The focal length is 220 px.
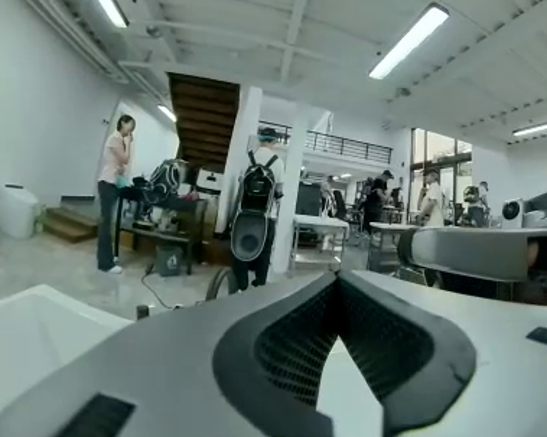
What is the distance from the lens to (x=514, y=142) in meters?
2.944

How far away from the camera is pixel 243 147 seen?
11.739 ft

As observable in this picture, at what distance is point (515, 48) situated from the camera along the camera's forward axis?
871mm

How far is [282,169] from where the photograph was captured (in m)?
2.291

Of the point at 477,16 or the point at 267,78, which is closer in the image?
the point at 477,16

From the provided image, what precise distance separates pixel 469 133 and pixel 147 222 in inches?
235.66

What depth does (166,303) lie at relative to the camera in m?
1.997

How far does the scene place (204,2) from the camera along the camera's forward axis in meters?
1.679

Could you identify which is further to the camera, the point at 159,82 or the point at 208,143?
the point at 208,143

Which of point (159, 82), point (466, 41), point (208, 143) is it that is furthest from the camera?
point (208, 143)

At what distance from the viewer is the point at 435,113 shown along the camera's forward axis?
293.0 centimetres

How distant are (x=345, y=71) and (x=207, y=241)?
310.5cm

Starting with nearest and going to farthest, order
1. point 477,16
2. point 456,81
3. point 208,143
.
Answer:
point 477,16 → point 456,81 → point 208,143

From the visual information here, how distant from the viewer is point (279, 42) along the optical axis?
193.6 centimetres

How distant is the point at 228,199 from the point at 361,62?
2754 millimetres

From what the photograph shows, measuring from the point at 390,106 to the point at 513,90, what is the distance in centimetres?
207.4

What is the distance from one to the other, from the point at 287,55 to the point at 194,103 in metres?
2.295

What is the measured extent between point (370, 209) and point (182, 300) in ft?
10.821

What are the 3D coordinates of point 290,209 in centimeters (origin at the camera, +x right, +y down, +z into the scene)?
(23.5, -11.6, 309.4)

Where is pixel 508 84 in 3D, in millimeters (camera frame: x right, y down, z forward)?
(3103, -1674, 1427)

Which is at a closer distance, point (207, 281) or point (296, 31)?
point (296, 31)

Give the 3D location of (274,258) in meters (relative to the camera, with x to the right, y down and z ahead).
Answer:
(0.013, 0.558, 3.149)

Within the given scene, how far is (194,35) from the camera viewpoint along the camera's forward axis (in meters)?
2.325
